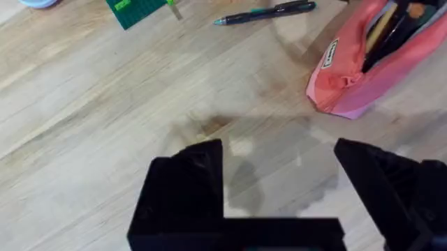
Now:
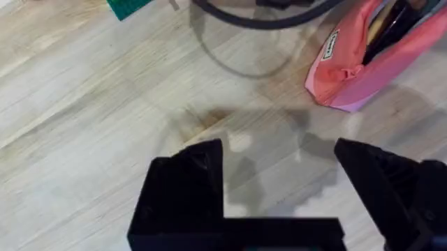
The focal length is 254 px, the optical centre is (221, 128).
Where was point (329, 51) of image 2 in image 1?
[329, 59]
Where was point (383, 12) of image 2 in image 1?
[382, 21]
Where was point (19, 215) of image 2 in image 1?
[23, 220]
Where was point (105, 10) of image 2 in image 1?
[111, 20]
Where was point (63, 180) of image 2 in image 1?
[67, 186]
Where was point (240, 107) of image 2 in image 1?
[242, 114]
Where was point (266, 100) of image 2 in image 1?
[268, 107]
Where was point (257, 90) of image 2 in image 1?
[259, 98]
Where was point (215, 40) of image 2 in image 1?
[217, 49]
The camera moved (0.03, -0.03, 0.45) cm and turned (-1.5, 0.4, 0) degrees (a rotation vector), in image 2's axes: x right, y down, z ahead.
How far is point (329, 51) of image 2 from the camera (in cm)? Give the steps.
Same point in image 1: (329, 59)
Lens distortion: small
Corrected for the turn = (329, 59) rotated by (1.5, -0.4, 0) degrees = (328, 52)
Parallax in x = 328 − 329 = -1 px, too small to triangulate
Estimated depth ≈ 31.4 cm
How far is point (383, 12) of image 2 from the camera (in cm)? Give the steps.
Same point in image 1: (382, 21)
Lens distortion: small
Corrected for the turn = (382, 21) rotated by (1.5, -0.4, 0) degrees = (381, 14)
Parallax in x = 381 − 383 = -2 px, too small to triangulate
Estimated depth ≈ 31.7 cm
